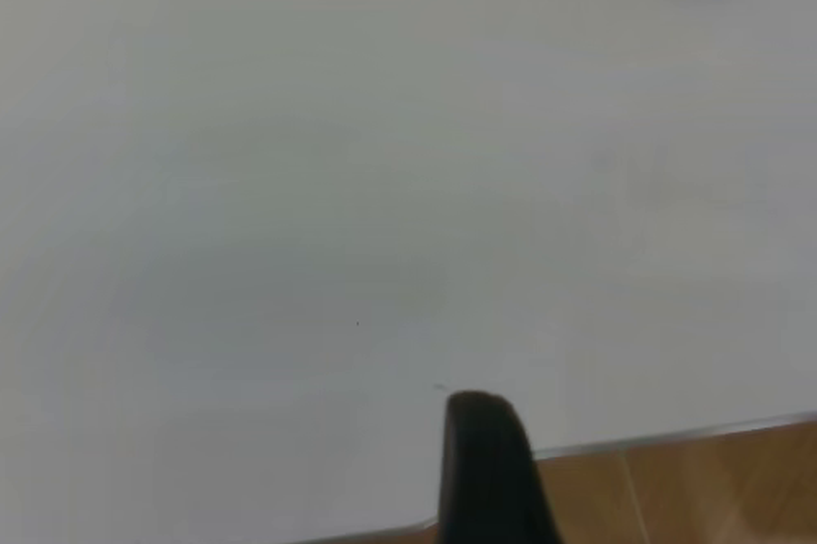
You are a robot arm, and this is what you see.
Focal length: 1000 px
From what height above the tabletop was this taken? 45.3 cm
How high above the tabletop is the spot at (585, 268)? 0.0 cm
